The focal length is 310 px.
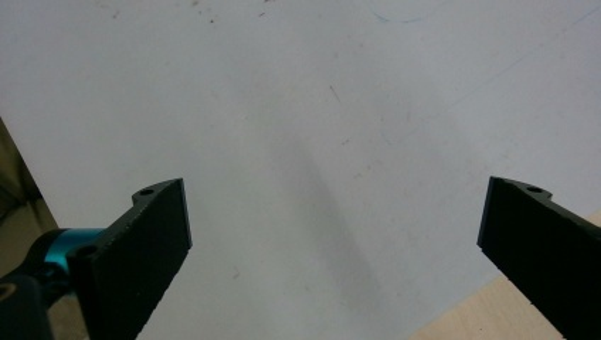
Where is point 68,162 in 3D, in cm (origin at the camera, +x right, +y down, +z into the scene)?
(-18.3, -0.7, 24.3)

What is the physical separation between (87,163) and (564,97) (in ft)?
1.233

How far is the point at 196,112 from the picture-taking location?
0.244 meters

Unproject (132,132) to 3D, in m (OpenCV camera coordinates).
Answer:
(-0.133, -0.031, 0.244)

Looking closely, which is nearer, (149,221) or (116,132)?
(149,221)

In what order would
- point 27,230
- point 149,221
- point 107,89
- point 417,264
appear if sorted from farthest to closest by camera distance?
1. point 27,230
2. point 107,89
3. point 417,264
4. point 149,221

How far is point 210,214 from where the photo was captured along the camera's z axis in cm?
23.4

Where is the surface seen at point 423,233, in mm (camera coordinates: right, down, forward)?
(92, 46, 228)

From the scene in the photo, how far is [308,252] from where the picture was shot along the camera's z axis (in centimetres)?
22.9

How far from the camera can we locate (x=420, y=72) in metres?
0.241

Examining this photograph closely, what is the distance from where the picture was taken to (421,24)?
0.245m

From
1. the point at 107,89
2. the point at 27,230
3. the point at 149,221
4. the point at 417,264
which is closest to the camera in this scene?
the point at 149,221

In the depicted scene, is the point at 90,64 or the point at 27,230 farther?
the point at 27,230

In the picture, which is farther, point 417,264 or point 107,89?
point 107,89

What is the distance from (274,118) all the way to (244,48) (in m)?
0.063

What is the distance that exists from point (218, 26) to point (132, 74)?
8.1cm

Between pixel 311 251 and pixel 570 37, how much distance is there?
0.859 ft

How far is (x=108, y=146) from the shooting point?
9.57 inches

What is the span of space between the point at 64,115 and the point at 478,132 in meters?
0.328

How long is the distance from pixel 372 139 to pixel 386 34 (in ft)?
0.284

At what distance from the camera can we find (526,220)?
0.080 meters

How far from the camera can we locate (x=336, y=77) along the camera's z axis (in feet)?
0.796

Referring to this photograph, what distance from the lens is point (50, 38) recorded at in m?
0.256
